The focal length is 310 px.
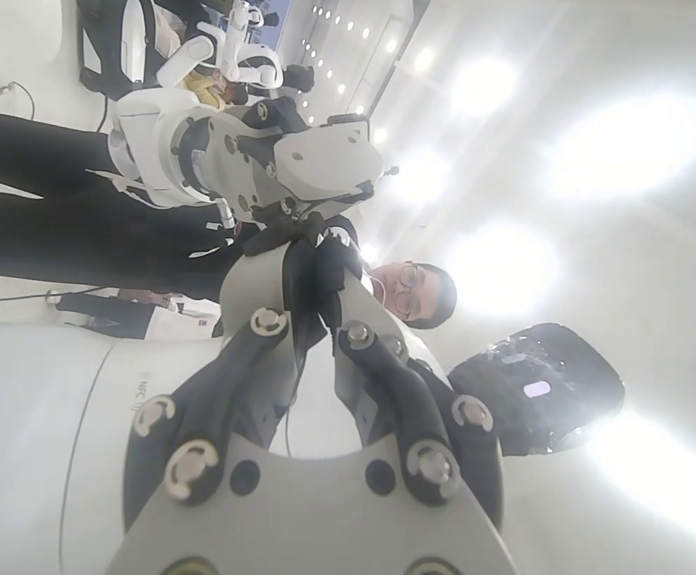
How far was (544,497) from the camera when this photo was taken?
4856mm

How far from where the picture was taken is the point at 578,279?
4.553 meters

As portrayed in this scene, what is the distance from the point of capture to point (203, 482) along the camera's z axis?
5.9 cm

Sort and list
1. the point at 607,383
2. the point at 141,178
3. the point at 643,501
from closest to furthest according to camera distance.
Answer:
the point at 141,178
the point at 607,383
the point at 643,501

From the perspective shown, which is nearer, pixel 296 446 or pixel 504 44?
pixel 296 446

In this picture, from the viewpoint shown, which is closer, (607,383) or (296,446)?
(296,446)

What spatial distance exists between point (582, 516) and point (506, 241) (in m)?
3.682

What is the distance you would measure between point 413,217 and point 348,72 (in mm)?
4137

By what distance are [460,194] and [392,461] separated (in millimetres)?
5970

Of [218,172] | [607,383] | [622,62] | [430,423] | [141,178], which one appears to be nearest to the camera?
[430,423]

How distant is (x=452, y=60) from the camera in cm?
525.2

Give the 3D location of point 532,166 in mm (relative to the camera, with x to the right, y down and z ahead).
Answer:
(2635, -1786, 4636)

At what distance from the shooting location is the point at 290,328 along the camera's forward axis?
3.68 inches

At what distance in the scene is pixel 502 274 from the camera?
17.117 ft

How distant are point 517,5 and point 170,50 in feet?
16.971

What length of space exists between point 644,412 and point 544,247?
2252 mm

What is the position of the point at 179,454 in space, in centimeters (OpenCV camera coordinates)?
(-3.2, 3.1, 6.1)

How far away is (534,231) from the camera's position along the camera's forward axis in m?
4.767

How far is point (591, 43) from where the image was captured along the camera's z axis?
3.955 meters

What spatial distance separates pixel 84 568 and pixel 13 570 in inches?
1.83

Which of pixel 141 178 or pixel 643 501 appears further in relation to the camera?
pixel 643 501

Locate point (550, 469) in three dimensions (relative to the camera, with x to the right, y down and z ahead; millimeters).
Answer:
(2655, 2368, 4794)

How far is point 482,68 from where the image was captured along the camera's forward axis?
4.922 m
